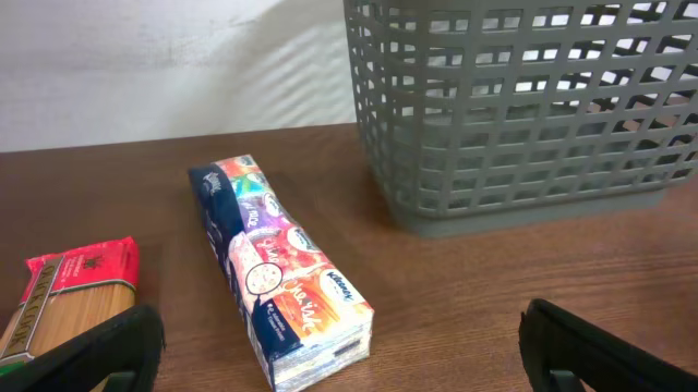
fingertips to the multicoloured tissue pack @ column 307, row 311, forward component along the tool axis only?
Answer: Close to 10.2 cm.
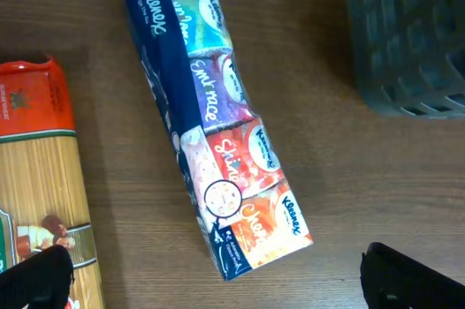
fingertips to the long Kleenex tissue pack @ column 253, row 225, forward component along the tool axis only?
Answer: Close to 9.4 cm.
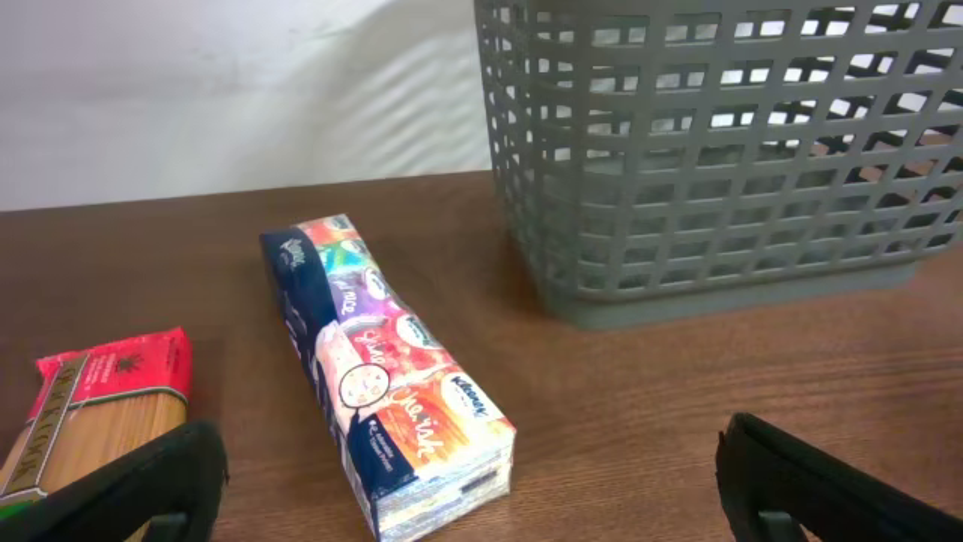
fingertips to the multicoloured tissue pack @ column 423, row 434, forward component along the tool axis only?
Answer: Close to 10.1 cm.
